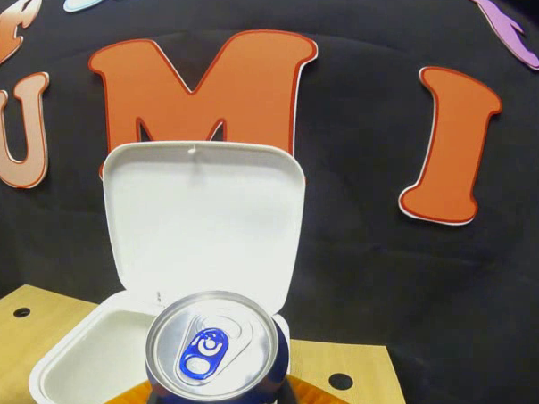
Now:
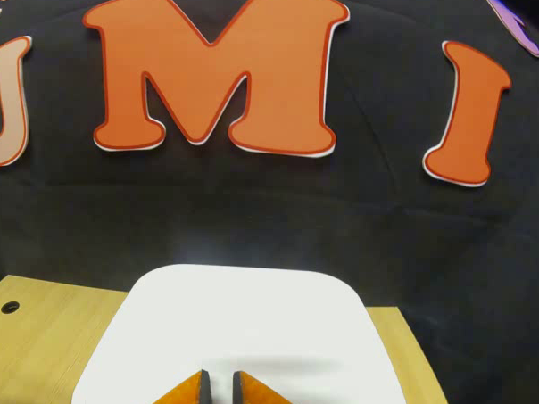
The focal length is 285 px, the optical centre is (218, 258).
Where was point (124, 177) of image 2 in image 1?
hidden
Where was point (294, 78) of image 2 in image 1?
[265, 123]
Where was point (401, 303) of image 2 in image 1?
[388, 342]
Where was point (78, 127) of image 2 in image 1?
[88, 161]
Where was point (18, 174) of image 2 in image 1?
[38, 196]
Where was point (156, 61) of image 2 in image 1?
[147, 107]
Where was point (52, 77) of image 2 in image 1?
[66, 112]
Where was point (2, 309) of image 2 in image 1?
[14, 313]
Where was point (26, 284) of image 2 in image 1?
[39, 294]
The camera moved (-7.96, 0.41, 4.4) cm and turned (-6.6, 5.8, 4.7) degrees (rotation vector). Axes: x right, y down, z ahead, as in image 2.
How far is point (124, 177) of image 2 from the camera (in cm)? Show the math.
In image 1: hidden, so can't triangulate
Depth by eye ~ 40.1 cm
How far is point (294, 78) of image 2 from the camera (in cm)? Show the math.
In image 1: (265, 123)
Lens distortion: too large to triangulate
Depth by eye ~ 27.1 cm
